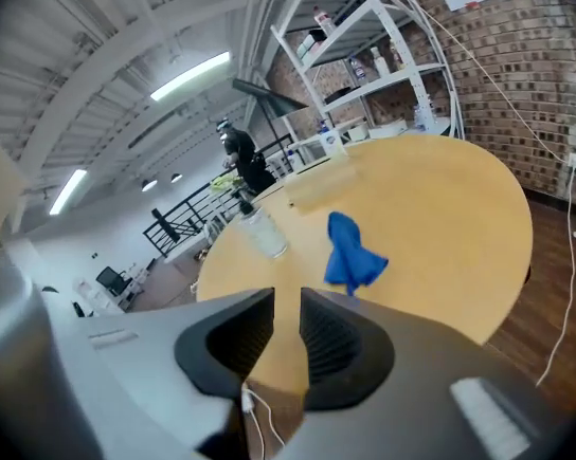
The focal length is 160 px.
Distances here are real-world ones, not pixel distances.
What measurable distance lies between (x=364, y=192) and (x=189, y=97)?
388.0 centimetres

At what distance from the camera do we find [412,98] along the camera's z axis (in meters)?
0.867

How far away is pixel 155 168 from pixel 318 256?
573.7cm

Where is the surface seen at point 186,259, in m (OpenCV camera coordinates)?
(-1.992, 0.623, 2.888)

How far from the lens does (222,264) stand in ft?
1.407

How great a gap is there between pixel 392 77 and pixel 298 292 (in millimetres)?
1051

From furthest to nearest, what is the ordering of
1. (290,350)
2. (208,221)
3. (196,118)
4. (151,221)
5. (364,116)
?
(151,221)
(196,118)
(208,221)
(364,116)
(290,350)

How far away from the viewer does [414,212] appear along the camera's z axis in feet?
0.746

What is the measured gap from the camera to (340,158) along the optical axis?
0.417 m

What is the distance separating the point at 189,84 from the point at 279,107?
3.211 m

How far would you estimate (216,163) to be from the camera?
4.552 m

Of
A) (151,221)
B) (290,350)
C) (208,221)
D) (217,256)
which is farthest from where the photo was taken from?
(151,221)

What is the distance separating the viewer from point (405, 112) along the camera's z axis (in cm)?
102.3

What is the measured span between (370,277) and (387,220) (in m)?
0.119

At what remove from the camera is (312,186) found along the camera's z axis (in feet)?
1.547

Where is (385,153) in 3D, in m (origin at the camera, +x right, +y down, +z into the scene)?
(0.333, -0.251, 0.453)

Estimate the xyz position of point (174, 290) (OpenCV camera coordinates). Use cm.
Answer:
(-176.5, 98.1, 216.8)

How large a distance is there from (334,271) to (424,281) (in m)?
0.113

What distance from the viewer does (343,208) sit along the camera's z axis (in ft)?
1.128

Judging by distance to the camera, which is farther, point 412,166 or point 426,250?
point 412,166

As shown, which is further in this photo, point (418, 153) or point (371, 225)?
point (418, 153)

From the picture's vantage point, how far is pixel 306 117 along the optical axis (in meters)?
2.473

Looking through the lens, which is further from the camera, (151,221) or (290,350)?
(151,221)
